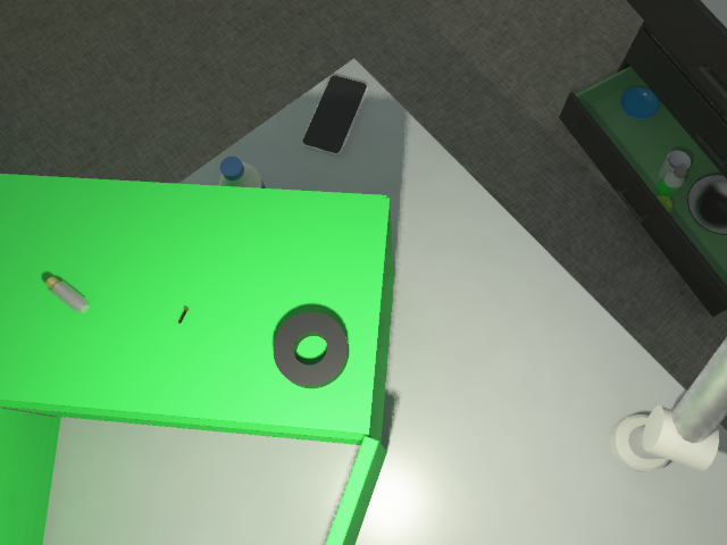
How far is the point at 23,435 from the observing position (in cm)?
76.8

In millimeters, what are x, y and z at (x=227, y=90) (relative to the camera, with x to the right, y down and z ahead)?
(-464, -623, 2057)

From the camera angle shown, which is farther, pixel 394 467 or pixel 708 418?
pixel 394 467

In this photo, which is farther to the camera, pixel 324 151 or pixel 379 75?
pixel 379 75

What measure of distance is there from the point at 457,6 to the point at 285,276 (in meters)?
1.809

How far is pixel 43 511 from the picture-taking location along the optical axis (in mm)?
806

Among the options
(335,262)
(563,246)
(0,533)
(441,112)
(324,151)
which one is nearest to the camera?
(335,262)

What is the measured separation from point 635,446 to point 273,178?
639 mm

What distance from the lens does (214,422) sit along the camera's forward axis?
701 millimetres

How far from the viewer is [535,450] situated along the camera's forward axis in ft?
2.628

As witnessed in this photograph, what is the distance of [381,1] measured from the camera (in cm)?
213.4

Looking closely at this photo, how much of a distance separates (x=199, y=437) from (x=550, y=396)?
48.6 cm

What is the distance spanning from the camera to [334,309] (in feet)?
1.958

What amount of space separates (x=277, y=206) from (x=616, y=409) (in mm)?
530

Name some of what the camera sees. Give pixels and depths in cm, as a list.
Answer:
- phone (335, 115): 97.7 cm
- plug (68, 295): 60.3 cm

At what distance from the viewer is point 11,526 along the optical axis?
0.740 meters

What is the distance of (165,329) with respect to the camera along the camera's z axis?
0.602 metres

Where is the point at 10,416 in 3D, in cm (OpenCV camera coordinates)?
(-43.6, 17.8, 74.5)
